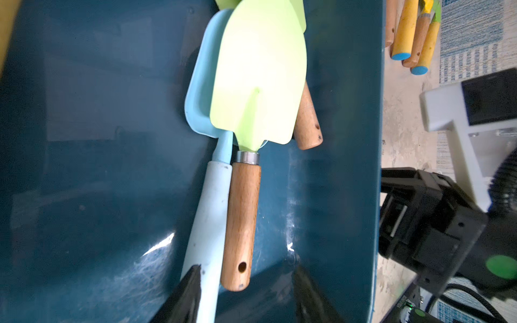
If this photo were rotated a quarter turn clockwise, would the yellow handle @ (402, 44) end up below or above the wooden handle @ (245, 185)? Below
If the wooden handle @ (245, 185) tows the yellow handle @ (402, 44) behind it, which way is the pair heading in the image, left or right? Left
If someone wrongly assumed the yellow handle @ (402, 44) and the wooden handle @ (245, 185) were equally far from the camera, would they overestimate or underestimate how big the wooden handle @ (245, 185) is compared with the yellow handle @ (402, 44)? Overestimate
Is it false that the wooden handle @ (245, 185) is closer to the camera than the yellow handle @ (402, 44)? No
